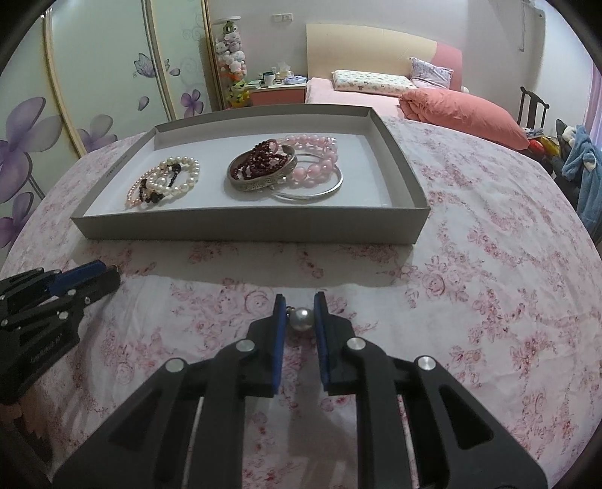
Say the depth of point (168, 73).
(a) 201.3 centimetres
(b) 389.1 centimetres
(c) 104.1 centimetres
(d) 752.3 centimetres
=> (c)
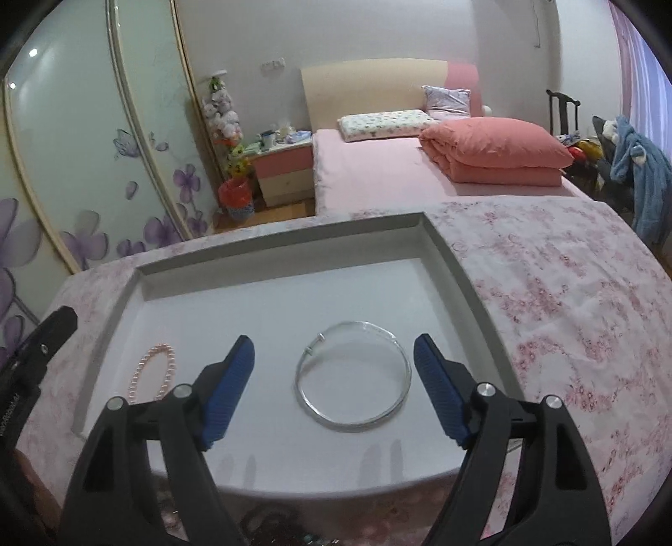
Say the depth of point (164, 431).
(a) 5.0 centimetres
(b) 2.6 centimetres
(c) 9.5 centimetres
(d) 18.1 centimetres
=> (a)
